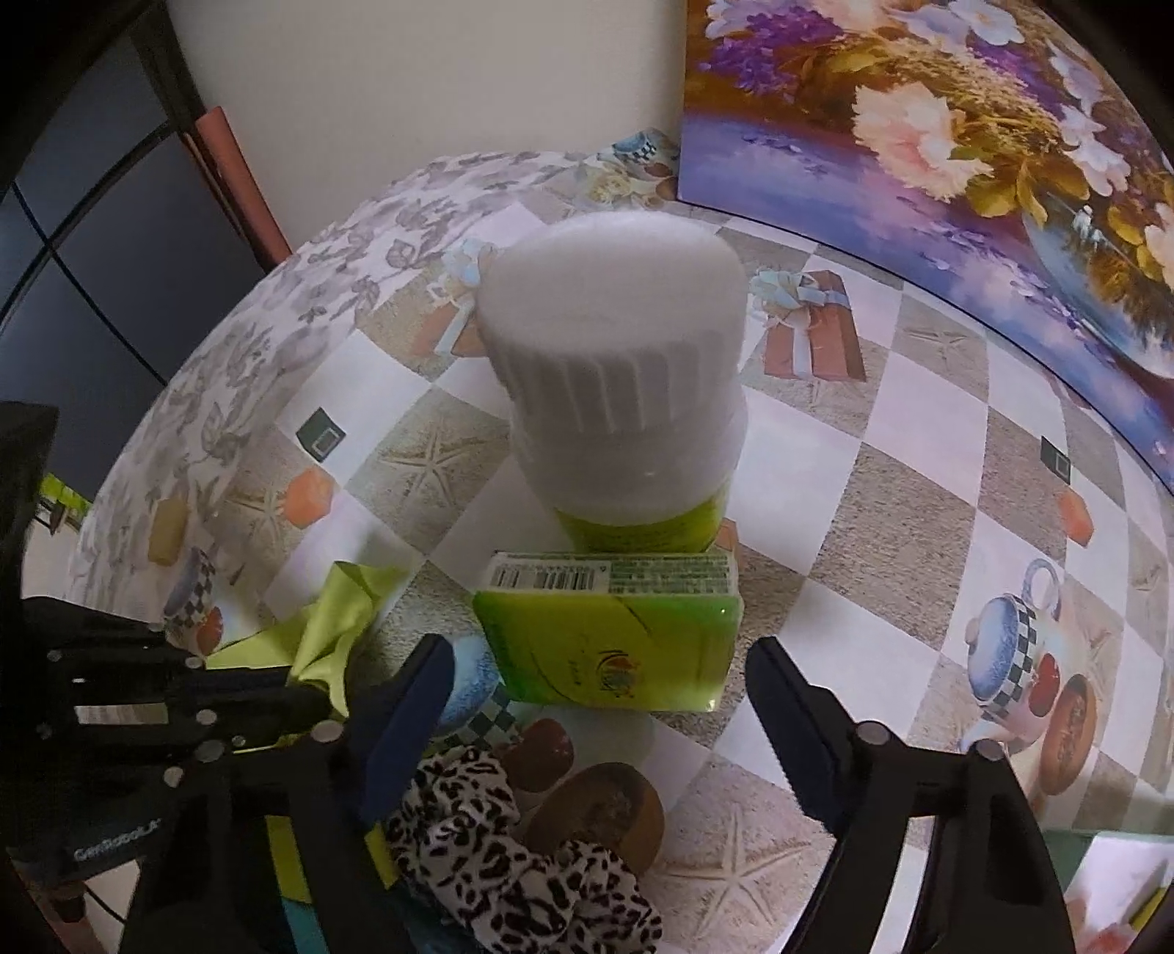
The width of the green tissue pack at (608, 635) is 2.4 inches.
